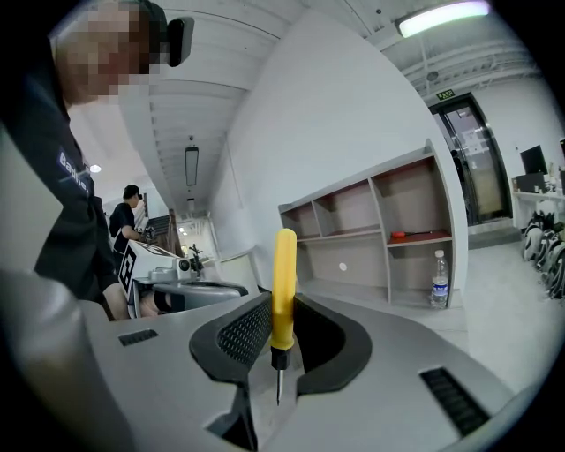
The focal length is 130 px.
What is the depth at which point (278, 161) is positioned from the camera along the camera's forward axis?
992 millimetres

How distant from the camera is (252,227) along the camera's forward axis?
1609 millimetres

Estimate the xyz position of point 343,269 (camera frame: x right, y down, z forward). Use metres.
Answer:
(0.367, 0.254, 0.742)

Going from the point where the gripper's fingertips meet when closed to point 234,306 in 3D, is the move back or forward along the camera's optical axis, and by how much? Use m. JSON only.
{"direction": "back", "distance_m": 0.029}

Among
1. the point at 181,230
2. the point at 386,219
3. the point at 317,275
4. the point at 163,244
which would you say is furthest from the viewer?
the point at 181,230

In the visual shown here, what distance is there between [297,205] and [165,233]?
313.2cm

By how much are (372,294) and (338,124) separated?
0.882 m

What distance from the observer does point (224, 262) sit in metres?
1.088

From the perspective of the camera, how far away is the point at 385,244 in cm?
43.1

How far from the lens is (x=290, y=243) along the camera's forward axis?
0.109 meters

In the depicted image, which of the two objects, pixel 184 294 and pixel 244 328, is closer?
pixel 244 328

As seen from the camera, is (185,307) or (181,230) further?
(181,230)

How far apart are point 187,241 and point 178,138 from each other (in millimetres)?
3388

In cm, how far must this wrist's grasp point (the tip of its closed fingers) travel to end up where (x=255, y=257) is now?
168.9

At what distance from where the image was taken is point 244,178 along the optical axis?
1.495 meters

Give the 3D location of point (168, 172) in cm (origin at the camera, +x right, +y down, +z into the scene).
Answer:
(-218.2, -104.7, 196.3)

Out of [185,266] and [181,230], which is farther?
[181,230]

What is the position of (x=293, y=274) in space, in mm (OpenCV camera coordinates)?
(9, 38, 105)

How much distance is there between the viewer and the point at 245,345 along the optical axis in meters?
0.068

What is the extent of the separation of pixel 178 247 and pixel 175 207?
1.317 metres

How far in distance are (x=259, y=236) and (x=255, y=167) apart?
0.744m

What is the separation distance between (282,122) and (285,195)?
57.5cm

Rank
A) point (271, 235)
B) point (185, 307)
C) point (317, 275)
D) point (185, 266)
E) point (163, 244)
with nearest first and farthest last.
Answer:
point (185, 307) < point (185, 266) < point (317, 275) < point (271, 235) < point (163, 244)

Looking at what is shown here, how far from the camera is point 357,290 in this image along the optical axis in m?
0.622

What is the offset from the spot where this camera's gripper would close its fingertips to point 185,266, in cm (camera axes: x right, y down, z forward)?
(-12.5, -0.1, 4.8)

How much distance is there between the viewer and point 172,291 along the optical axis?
9.6 centimetres

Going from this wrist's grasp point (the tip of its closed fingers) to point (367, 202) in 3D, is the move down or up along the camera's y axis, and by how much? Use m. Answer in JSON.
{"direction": "up", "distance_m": 0.172}
